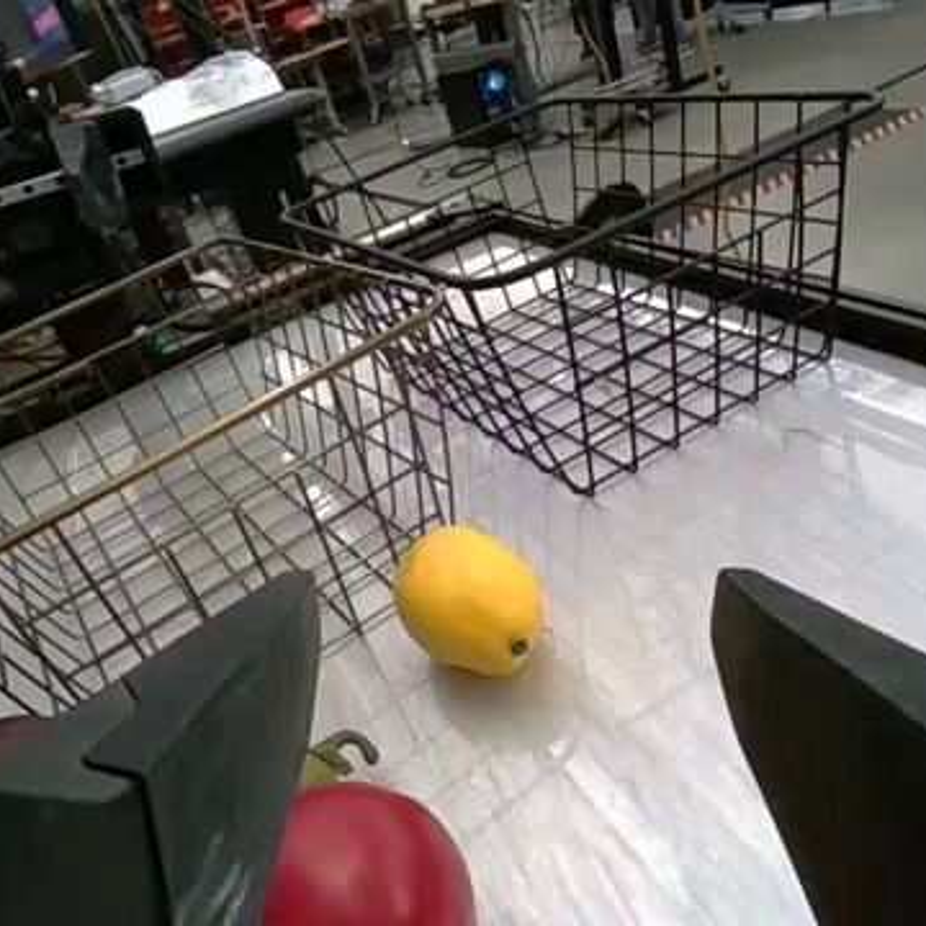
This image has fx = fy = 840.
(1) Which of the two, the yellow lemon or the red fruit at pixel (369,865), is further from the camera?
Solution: the yellow lemon
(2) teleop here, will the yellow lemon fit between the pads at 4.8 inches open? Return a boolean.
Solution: true
